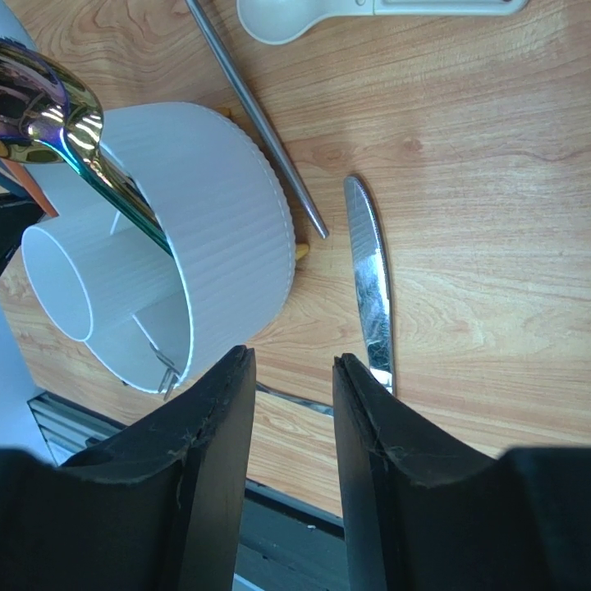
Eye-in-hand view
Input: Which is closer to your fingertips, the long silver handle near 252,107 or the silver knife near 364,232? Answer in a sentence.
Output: The jaws are nearer to one of the long silver handle near 252,107 and the silver knife near 364,232, namely the silver knife.
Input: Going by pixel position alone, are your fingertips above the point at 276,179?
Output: No.
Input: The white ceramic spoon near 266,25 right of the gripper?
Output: No
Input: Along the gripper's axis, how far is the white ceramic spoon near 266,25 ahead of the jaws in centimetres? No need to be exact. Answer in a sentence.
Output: The along-axis distance from the fingertips to the white ceramic spoon near 266,25 works out to 18 cm.
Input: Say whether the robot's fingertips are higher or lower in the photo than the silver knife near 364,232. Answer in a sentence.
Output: In the photo, the robot's fingertips appear lower than the silver knife near 364,232.
